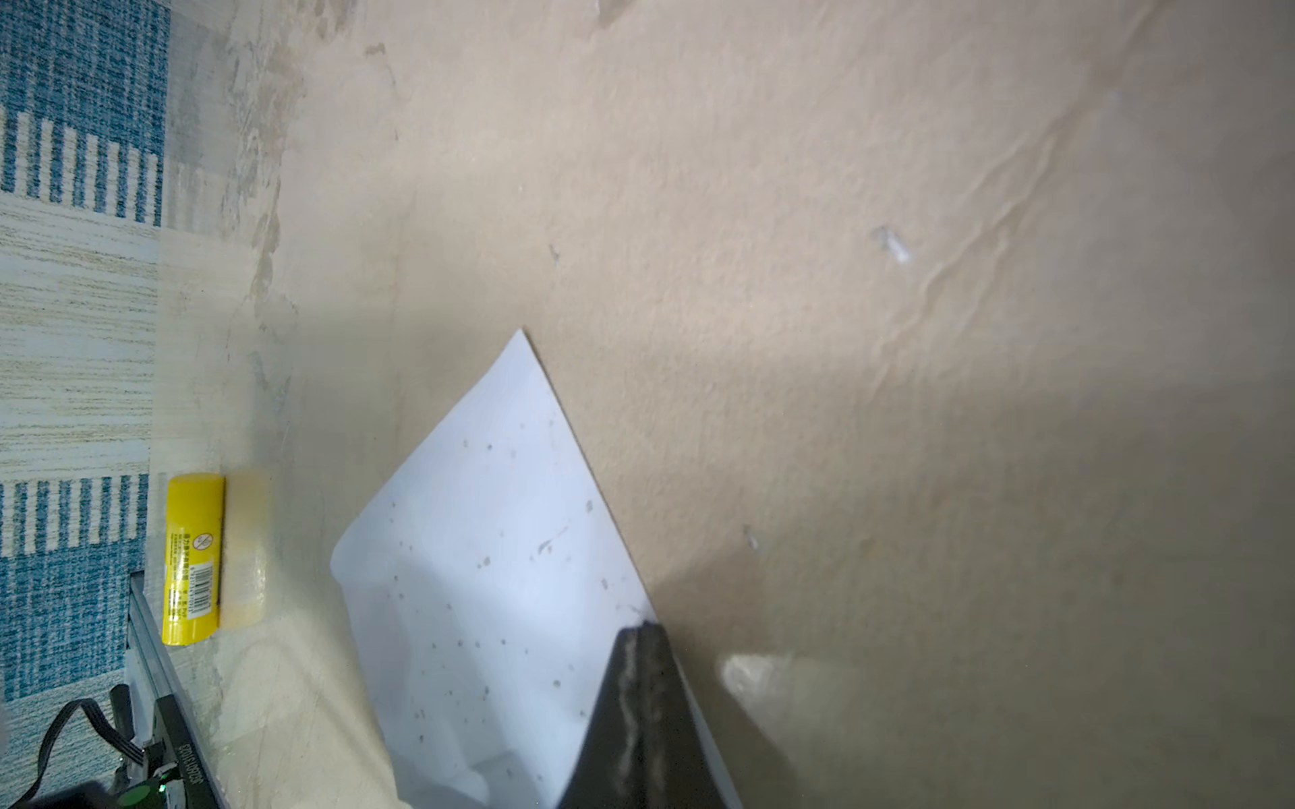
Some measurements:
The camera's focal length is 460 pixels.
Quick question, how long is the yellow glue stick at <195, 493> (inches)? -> Around 4.0 inches
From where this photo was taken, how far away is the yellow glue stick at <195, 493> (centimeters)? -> Around 28.2 centimeters
